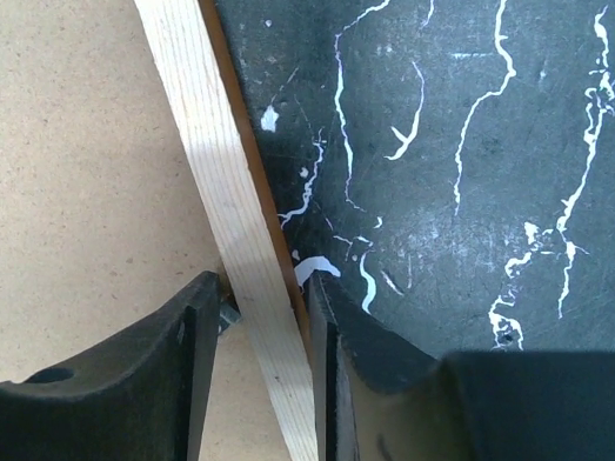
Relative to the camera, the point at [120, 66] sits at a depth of 134 mm.
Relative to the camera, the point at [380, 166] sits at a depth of 149 mm.
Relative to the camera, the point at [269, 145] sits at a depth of 148 mm.
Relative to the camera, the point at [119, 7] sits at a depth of 129 mm.
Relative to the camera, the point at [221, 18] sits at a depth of 136 mm.
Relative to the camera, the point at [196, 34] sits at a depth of 122 mm.
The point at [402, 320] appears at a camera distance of 165 mm.
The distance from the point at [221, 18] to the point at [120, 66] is 30 mm.
